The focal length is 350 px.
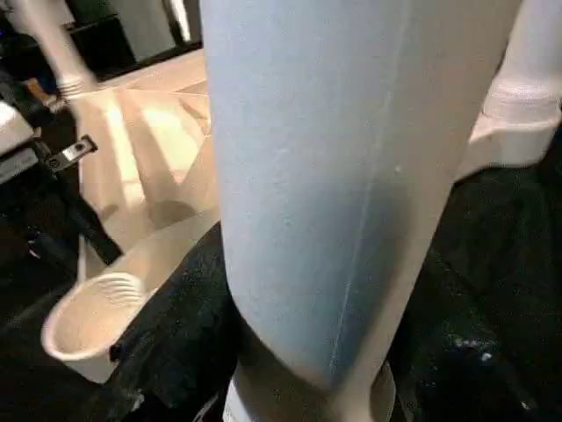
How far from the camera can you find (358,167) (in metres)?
0.05

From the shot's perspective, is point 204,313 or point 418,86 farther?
point 204,313

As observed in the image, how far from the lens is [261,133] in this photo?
2.16 inches

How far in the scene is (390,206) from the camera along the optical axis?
58mm

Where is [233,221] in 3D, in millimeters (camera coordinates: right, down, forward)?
(-10, 1, 69)

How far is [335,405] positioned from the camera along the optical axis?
0.270 ft

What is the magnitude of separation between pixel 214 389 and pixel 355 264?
0.04 metres

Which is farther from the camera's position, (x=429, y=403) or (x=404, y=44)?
(x=429, y=403)

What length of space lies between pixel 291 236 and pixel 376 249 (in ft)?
0.05

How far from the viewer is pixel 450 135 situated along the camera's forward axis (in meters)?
0.06

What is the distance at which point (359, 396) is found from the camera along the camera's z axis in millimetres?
83

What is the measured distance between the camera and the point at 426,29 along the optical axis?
0.04 meters

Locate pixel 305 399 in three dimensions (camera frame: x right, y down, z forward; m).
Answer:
(0.005, 0.043, 0.081)

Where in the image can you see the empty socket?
(89, 311)

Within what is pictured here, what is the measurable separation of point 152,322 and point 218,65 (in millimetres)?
48

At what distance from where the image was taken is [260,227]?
0.209 feet
